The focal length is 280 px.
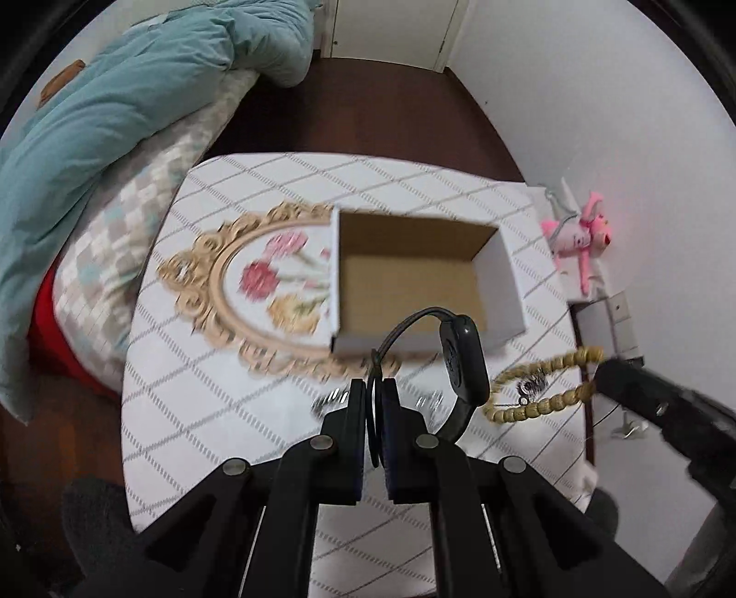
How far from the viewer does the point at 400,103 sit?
4.037ft

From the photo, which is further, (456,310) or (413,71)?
(413,71)

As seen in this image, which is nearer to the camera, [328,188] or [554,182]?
[328,188]

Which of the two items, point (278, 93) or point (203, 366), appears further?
point (278, 93)

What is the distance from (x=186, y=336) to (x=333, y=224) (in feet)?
0.624

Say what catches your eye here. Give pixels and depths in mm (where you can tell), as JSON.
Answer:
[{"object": "open white cardboard box", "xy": [498, 271], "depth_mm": 281}, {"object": "white checked tablecloth", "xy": [229, 415], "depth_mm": 233}, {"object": "gold-framed oval tray", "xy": [221, 271], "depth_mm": 282}, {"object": "bracelet", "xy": [538, 405]}, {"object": "teal duvet", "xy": [114, 115]}, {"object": "pink plush toy", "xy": [579, 238], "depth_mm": 659}]

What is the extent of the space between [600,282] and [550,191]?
1.163 feet

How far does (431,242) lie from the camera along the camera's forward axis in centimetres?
30.0

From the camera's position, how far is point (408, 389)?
0.271m

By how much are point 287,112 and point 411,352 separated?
1.352 meters

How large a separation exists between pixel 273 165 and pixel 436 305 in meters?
0.296

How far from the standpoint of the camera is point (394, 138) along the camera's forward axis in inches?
42.75

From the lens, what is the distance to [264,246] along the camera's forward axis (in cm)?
30.0

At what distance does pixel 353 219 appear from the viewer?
25.7cm

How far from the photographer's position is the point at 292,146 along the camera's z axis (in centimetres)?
97.5

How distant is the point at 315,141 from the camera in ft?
3.296

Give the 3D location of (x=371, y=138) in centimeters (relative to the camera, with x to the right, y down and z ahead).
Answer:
(0.5, -76.2, 106.3)

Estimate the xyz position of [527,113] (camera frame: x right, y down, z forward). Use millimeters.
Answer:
(705, -894, 884)
